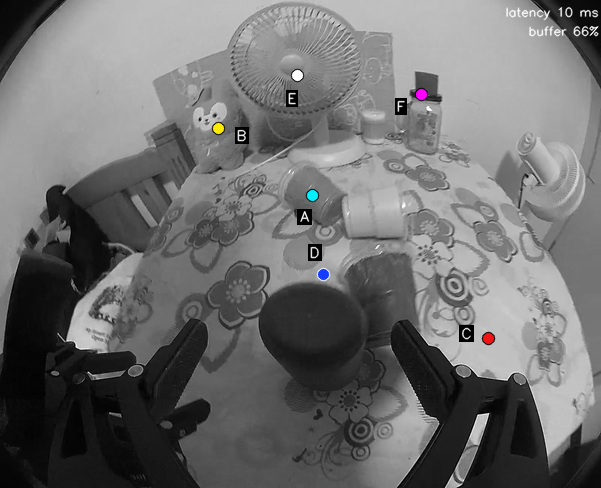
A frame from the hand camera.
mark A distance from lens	11.6 inches
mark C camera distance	6.9 inches
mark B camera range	17.0 inches
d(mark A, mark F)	13.4 inches
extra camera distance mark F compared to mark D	2.4 inches
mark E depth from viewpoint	10.4 inches
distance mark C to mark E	16.6 inches
